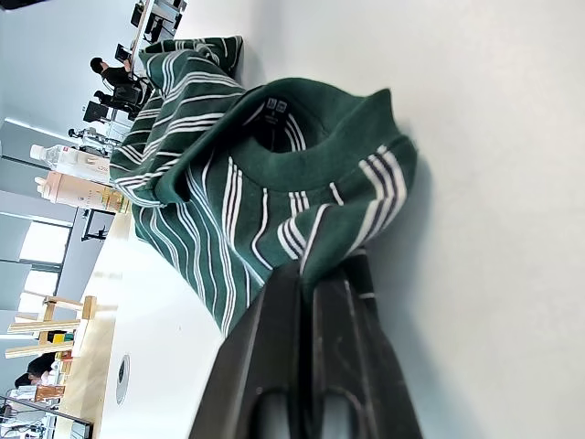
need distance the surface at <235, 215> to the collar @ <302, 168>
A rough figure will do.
roughly 0.04 m
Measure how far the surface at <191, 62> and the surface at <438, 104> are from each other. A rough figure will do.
It comes to 0.17 m.
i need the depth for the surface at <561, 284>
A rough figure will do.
Estimated at 0.07 m.
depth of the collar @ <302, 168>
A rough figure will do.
It's 0.11 m away.
